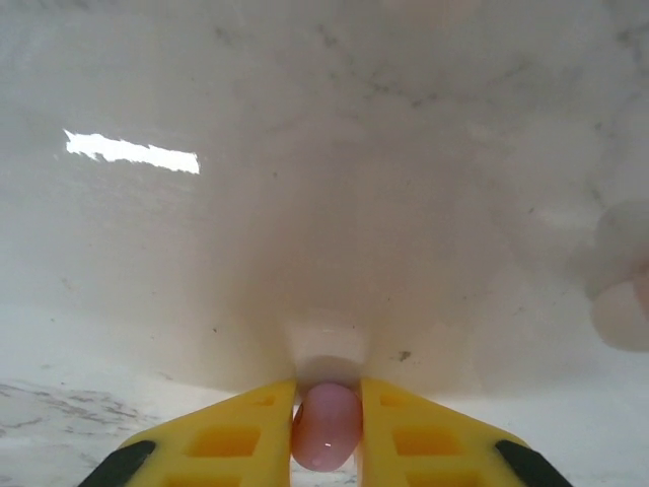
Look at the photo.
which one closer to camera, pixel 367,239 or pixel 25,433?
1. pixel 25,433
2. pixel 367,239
2.
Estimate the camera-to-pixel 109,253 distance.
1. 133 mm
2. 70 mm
2.
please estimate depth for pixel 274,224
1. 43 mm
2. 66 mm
2.
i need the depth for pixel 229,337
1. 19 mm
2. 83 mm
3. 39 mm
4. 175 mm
2.
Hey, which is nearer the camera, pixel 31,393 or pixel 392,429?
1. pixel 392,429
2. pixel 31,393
1.
